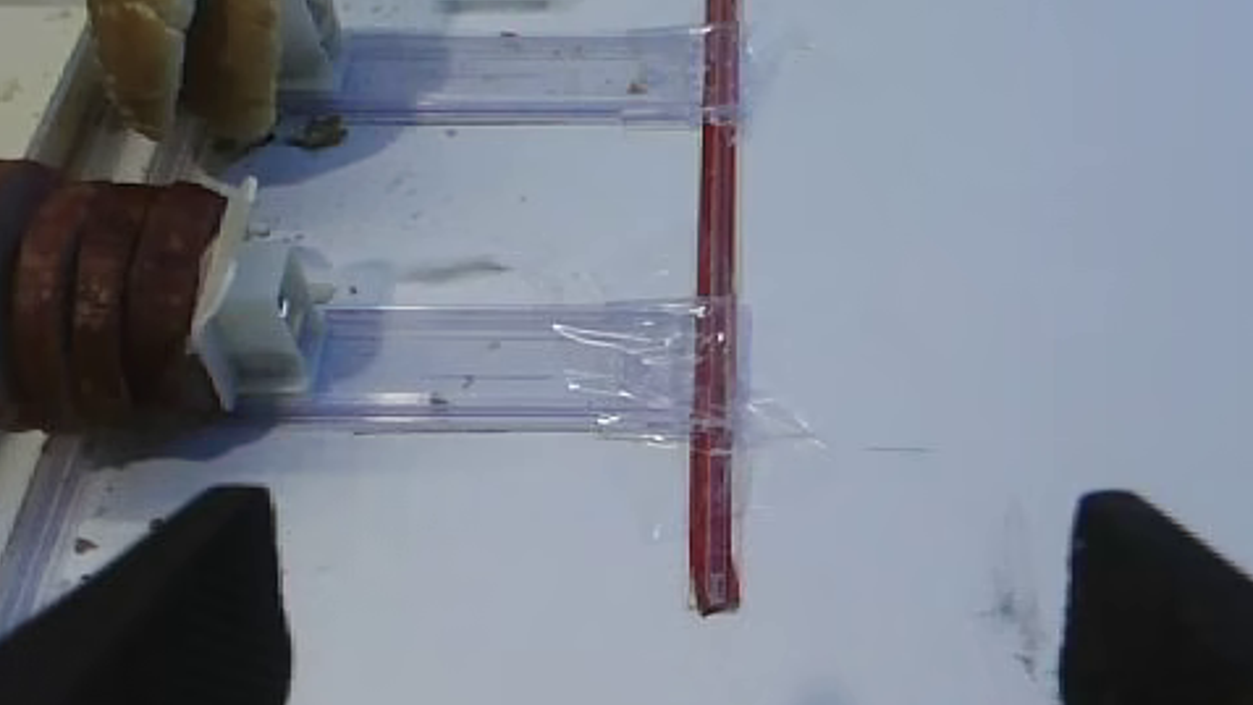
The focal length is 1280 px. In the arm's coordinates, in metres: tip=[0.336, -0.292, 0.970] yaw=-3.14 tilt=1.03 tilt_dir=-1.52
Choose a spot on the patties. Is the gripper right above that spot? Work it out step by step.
Patties: pixel (66, 297)
Spot straight below the gripper: below the image
Offset right in the image ≈ -0.147 m
Offset up in the image ≈ 0.119 m
Image right, in the arm's axes = (cos(yaw), sin(yaw)) = (cos(-3.14), sin(-3.14)) = (-1.000, -0.002)
Image up, in the arm's axes = (-sin(yaw), cos(yaw)) = (0.002, -1.000)
Move = offset right × image right + offset up × image up = -0.147 × (-1.000, -0.002) + 0.119 × (0.002, -1.000) = (0.147, -0.119) m
New position = tip + move = (0.336, -0.292) + (0.147, -0.119) = (0.483, -0.411) m
Length of the move = √(0.147² + (-0.119)²) = 0.189 m
Lined up (within 0.02 m)? 0.189 ≥ 0.02, so no
